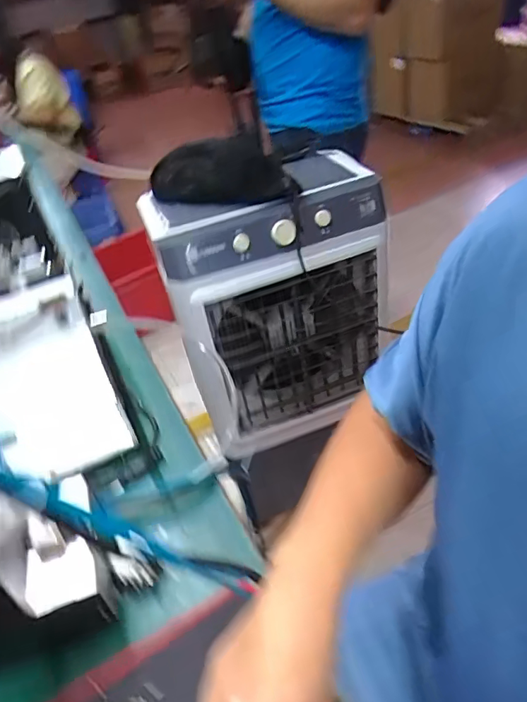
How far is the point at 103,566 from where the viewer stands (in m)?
0.470

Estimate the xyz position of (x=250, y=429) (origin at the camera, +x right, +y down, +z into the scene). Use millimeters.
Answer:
(-28, 166, 1038)

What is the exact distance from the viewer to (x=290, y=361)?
986 mm

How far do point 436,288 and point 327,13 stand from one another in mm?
916

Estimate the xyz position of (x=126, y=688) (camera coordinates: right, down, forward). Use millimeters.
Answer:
(-118, 290, 422)

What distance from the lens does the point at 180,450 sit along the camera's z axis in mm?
656

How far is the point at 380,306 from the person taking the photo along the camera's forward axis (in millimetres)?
926

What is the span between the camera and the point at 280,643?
1.114ft

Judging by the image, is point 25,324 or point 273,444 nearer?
point 25,324

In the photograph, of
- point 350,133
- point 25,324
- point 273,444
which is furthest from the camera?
point 350,133

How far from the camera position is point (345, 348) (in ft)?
3.300

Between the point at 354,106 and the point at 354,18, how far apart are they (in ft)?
0.831

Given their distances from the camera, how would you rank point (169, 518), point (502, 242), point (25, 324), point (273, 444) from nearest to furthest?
point (502, 242), point (169, 518), point (25, 324), point (273, 444)

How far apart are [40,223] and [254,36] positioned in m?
0.770

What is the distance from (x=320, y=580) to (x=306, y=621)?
30 millimetres

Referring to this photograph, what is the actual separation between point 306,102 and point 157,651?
123.0cm

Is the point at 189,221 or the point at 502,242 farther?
the point at 189,221

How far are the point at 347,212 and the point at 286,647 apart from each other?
27.08 inches

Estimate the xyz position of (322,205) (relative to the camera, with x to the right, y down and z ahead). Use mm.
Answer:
(101, -249, 843)

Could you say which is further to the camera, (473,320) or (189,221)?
(189,221)

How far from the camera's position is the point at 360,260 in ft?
2.930

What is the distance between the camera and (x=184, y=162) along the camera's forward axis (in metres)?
0.888

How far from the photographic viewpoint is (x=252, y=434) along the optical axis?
1.040 meters
